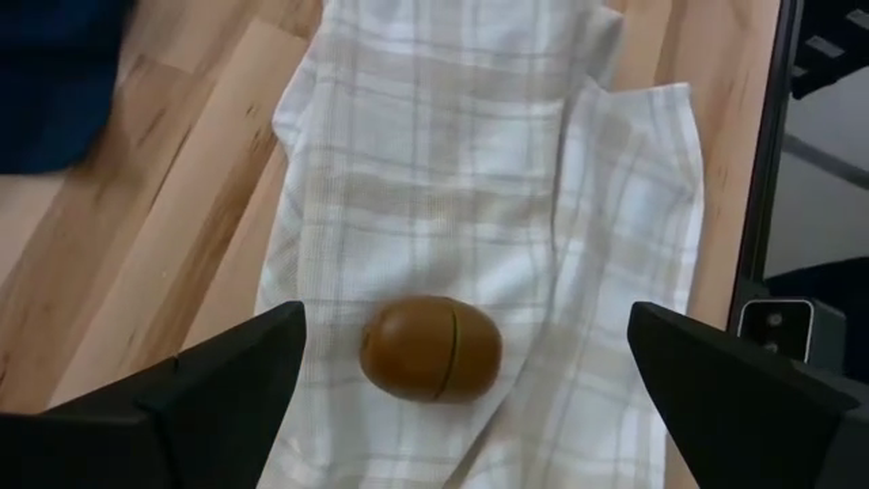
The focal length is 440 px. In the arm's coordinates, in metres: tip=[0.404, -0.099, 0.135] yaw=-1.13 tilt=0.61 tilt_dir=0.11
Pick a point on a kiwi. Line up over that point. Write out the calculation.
Kiwi: at (431, 349)
Where the gripper would land: (420, 334)
Gap right in the picture: about 0.004 m
Gap up in the picture: about -0.006 m
Picture right, in the arm's axes = (cos(yaw), sin(yaw)) = (cos(-1.13), sin(-1.13)) = (0.427, -0.904)
Picture up, in the arm's axes = (-sin(yaw), cos(yaw)) = (0.904, 0.427)
Move = gap right * picture right + gap up * picture up = 0.004 * (0.427, -0.904) + (-0.006) * (0.904, 0.427) = (-0.004, -0.006) m
New position = tip + move = (0.404, -0.099) + (-0.004, -0.006) = (0.400, -0.105) m
Length of the move = sqrt((-0.004)^2 + (-0.006)^2) = 0.007 m
Lined up before moving (within 0.02 m)? 0.007 < 0.02, so yes
